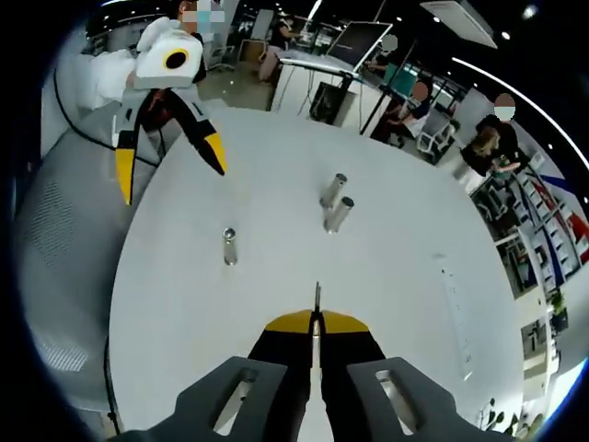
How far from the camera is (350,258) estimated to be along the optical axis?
29.1cm

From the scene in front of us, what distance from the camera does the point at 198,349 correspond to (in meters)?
0.158

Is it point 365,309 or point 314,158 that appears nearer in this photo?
point 365,309

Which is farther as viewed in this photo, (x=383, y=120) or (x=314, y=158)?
(x=383, y=120)

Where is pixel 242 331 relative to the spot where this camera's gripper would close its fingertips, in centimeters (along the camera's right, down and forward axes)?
(-7.5, 5.7, 6.3)

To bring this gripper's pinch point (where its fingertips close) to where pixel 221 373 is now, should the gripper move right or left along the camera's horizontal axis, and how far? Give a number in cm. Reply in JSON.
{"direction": "left", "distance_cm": 3.3}

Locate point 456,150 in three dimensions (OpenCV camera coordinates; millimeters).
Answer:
(2435, -1217, 2318)

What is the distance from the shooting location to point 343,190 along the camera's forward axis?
0.381 metres

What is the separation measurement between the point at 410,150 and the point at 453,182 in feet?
5.769

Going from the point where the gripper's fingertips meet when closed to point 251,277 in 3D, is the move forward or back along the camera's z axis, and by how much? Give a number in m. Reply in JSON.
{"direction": "forward", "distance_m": 0.104}

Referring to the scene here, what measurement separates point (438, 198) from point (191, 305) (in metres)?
0.690

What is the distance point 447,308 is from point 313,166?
410 mm

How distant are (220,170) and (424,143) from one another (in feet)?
8.380

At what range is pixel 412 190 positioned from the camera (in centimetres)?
48.8

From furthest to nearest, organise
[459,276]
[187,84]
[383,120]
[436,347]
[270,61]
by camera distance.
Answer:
[270,61], [383,120], [459,276], [436,347], [187,84]

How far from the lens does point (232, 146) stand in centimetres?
35.8

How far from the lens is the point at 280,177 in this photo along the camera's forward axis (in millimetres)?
346

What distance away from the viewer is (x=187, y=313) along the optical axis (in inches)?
6.97

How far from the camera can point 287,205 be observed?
0.312 metres

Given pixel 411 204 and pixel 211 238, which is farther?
pixel 411 204

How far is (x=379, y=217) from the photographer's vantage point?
368mm

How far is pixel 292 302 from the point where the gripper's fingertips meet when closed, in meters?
0.109

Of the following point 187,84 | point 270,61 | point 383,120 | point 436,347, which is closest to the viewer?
point 187,84

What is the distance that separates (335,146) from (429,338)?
478mm

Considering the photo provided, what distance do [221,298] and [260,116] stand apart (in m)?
0.465

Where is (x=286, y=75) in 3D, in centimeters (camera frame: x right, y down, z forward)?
(-18.9, -146.8, 150.9)

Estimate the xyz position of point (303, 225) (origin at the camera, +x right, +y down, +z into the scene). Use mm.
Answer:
(-4, -1, 300)
